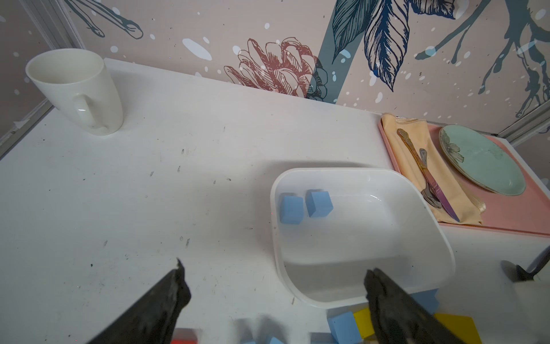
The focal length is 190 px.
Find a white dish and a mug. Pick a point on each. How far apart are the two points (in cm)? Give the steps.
White dish: at (381, 230), depth ≈ 33.0 cm
Mug: at (69, 74), depth ≈ 28.7 cm
Gap in the image plane ≈ 53.9 cm
Depth gap = 33.0 − 28.7 = 4.3 cm
Distance = √(gap in the image plane² + depth gap²) = √(53.9² + 4.3²) = 54.1 cm
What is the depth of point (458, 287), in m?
0.304
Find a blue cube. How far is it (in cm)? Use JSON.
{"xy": [318, 198], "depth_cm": 30.5}
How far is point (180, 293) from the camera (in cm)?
9.3
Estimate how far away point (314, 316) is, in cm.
24.7
